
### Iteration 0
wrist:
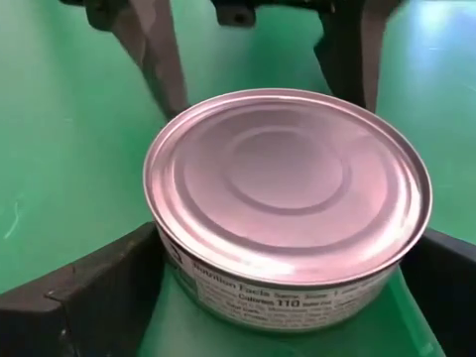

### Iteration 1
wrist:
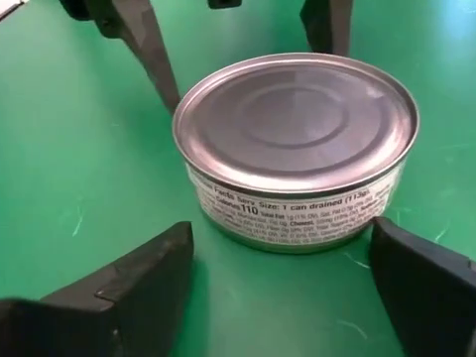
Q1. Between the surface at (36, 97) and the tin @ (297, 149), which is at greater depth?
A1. the surface at (36, 97)

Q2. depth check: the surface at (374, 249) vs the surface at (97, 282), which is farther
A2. the surface at (374, 249)

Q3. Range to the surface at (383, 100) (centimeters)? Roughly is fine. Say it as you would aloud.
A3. eleven centimetres

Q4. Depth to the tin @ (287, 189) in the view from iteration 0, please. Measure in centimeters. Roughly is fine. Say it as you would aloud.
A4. ten centimetres

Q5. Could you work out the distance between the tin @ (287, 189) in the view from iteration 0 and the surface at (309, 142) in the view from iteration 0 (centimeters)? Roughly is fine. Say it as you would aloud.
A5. two centimetres

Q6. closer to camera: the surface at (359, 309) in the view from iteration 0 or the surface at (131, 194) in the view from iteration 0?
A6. the surface at (359, 309) in the view from iteration 0

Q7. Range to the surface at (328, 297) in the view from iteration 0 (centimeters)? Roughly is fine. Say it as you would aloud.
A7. eight centimetres

